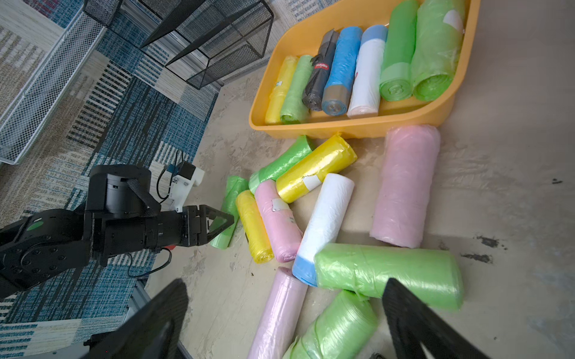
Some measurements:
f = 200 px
Input: Do you need to move left to be aligned with the pink roll at (412, 142)?
(A) Yes (B) No
Output: (B) No
Input: How far vertically does the pink roll at (412, 142) sit from the gripper's forward line, in the gripper's own frame (inches)?
Output: 0.7in up
Input: In this picture, the longer light green roll at (394, 79) is left of the gripper or right?
(A) right (B) left
Output: (A) right
Input: Robot self-check: advance 3in in gripper direction; still short of the pink roll at (412, 142)?
(A) No (B) Yes
Output: (B) Yes
Input: Along the gripper's pointing direction, would the longer light green roll at (394, 79) lie beyond a 6in advance?
(A) Yes (B) No
Output: (A) Yes
Input: Looking at this wrist-camera photo, should the end effector go up or down to be pointed right at the longer light green roll at (394, 79)?
(A) down (B) up
Output: (B) up
